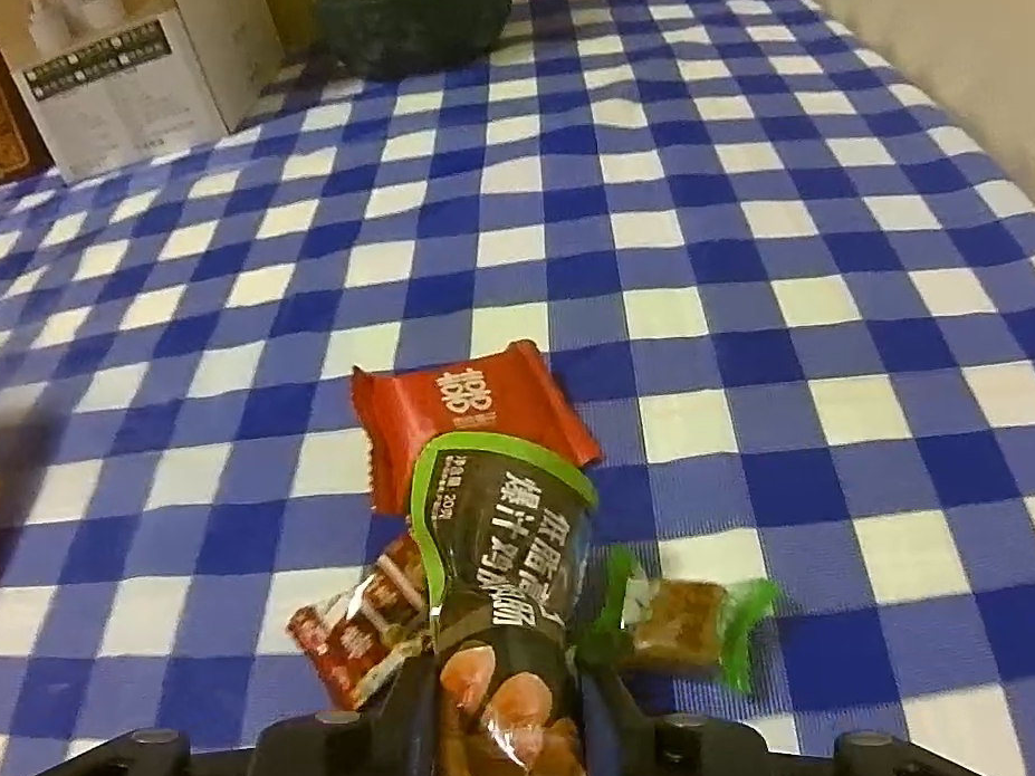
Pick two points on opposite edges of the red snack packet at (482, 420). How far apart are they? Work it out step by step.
Actual span ~ 6.0 cm
Edge pixels: (371, 442), (569, 403)
Apparent span = sqrt((569 - 371)**2 + (442 - 403)**2) = 202 px
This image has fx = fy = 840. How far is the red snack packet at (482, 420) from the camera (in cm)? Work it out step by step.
Distance = focal length * actual span / apparent span = 840 * 6.0 / 202 = 25.0 cm
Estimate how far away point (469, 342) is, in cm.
28.9
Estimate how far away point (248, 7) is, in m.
0.478
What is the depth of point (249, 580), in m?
0.234
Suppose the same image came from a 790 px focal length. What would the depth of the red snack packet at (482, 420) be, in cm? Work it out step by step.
Distance = focal length * actual span / apparent span = 790 * 6.0 / 202 = 23.5 cm
